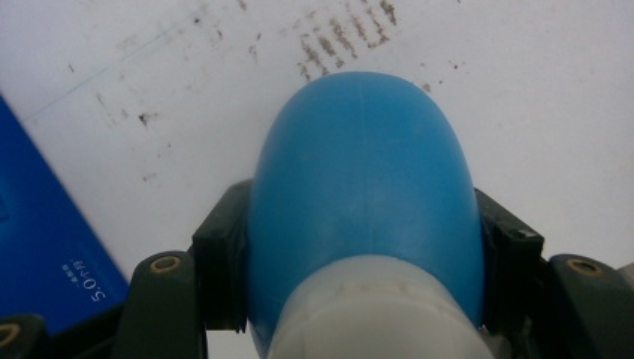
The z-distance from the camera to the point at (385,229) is 7.1 cm.
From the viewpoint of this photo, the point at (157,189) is 23.5 cm away.
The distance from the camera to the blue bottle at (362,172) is 7.7 cm.
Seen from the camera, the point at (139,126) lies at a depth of 22.7 cm.
